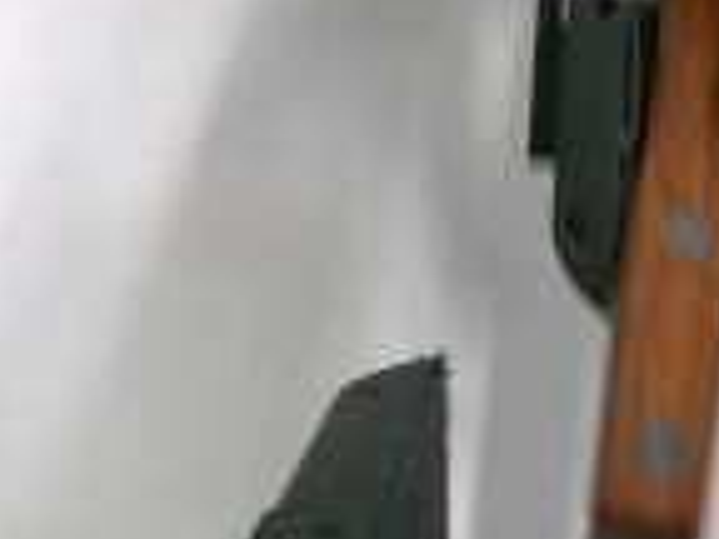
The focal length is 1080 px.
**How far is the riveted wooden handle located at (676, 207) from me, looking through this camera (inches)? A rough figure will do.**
Approx. 5 in.

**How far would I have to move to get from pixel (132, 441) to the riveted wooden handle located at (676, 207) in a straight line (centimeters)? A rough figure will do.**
Approx. 9 cm.

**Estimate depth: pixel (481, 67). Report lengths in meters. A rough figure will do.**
Approx. 0.21 m.

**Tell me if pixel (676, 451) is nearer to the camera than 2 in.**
Nope.

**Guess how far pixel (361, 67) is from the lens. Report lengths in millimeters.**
Approx. 216 mm.

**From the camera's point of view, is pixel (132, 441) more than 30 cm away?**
Nope.

